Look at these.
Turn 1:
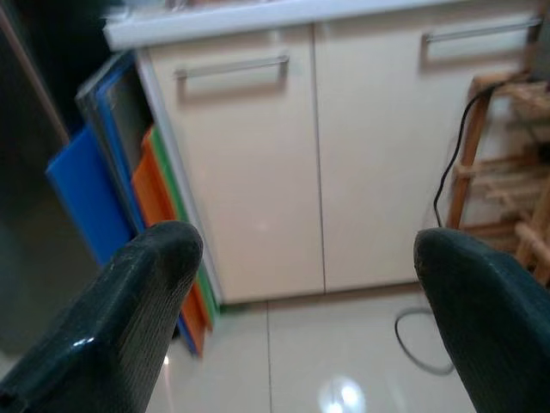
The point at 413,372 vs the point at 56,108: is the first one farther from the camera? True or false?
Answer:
true
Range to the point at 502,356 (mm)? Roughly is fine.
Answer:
~65 mm
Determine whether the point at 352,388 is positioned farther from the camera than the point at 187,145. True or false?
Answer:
true
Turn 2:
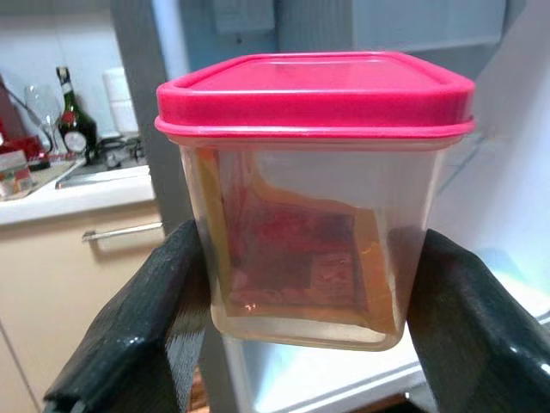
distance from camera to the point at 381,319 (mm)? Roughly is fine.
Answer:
~90 mm
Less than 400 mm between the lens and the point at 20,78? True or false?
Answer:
false
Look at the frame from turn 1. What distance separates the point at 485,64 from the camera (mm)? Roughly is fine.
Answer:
~629 mm
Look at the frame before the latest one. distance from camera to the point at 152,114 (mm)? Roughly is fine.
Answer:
~678 mm
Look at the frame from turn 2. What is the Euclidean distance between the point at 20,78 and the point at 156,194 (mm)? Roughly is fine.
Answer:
~1007 mm
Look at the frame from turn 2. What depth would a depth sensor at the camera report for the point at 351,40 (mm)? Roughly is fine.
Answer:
~331 mm
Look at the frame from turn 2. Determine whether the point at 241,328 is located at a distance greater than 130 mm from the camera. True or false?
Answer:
false
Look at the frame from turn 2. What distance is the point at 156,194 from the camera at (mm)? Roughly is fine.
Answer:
~222 mm
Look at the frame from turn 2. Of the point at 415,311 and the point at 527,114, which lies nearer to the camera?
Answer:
the point at 415,311
